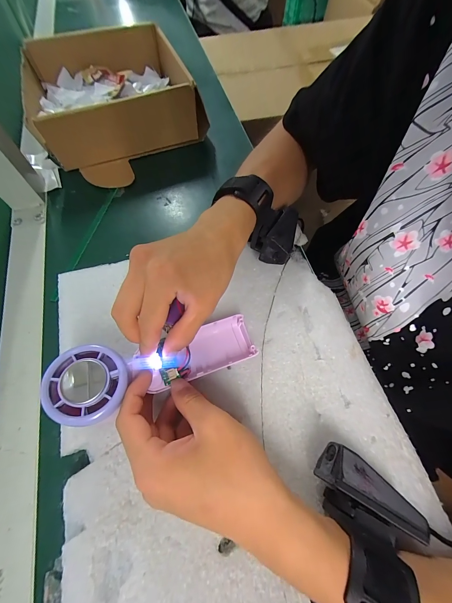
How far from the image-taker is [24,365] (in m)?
0.243

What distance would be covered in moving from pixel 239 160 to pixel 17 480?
0.438 m

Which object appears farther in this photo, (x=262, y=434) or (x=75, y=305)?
(x=75, y=305)

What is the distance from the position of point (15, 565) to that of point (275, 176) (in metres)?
0.406

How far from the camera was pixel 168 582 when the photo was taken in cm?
17.3

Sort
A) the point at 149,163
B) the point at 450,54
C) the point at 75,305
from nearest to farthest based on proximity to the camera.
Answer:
the point at 450,54
the point at 75,305
the point at 149,163

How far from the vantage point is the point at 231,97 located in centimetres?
66.7

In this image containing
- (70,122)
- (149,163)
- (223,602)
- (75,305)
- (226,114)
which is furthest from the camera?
(226,114)

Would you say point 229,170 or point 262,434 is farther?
point 229,170

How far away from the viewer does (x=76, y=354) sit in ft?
0.603

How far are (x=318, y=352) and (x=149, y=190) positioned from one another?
0.973 feet

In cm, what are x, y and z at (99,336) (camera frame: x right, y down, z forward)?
(-12.6, 3.5, 24.7)

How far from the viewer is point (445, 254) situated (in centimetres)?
18.5

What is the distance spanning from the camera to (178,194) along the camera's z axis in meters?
0.339

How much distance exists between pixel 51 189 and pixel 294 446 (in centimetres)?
41.5

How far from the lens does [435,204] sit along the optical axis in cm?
17.9

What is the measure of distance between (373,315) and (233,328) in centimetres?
13.2

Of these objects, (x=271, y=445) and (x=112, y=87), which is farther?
(x=112, y=87)

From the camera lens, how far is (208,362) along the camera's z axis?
231mm

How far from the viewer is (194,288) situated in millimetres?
183

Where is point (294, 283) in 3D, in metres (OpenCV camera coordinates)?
(0.075, -0.019, 0.272)

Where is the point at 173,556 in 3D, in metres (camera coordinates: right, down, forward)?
(-0.038, 0.183, 0.178)

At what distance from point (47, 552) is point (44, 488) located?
0.043 meters
